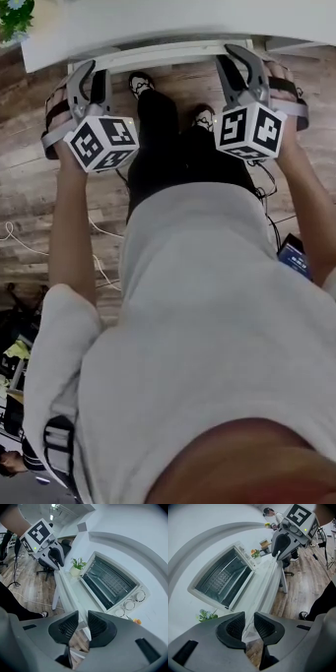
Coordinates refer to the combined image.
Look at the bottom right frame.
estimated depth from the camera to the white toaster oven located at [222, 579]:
43.4 centimetres
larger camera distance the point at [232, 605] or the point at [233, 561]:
the point at [233, 561]
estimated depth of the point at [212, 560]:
17.6 centimetres
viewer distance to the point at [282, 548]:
15.3 centimetres
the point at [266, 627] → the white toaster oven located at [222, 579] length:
50.4 centimetres
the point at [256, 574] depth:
37.6 centimetres
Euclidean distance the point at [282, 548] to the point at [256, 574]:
24.9 centimetres
